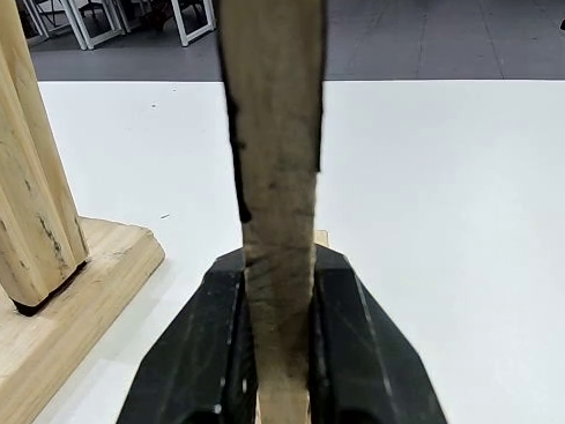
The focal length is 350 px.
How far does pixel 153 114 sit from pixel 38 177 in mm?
296

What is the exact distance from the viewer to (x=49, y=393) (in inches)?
6.16

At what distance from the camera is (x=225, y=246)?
0.22 meters

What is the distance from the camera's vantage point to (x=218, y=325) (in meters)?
0.06

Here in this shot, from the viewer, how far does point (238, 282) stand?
0.240 ft

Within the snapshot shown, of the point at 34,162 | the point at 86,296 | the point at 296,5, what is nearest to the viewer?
the point at 296,5

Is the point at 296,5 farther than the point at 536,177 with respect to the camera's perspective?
No

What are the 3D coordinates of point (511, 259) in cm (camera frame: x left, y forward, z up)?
(-12.6, 19.2, -2.6)

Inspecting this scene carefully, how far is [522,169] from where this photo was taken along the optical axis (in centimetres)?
25.2

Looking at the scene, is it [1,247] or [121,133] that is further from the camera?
[121,133]

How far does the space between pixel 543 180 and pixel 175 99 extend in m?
0.38

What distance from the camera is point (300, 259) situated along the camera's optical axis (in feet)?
0.20

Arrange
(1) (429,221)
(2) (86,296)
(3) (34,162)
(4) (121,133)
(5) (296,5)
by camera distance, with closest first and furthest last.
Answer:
(5) (296,5) < (3) (34,162) < (2) (86,296) < (1) (429,221) < (4) (121,133)

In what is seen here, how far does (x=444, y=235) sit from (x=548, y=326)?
0.07 m

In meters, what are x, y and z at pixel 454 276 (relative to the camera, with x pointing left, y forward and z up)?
(-0.093, 0.187, -0.035)

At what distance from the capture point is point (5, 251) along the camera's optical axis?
0.14 metres

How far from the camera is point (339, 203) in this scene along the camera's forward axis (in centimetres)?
24.6

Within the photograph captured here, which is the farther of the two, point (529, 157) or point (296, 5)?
point (529, 157)

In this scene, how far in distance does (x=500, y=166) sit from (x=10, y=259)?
0.29 metres

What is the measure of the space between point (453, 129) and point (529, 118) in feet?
0.21

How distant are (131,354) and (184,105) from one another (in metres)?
0.32

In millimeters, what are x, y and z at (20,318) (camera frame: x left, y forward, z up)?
(125, 166, -51)

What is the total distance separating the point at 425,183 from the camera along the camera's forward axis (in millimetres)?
252
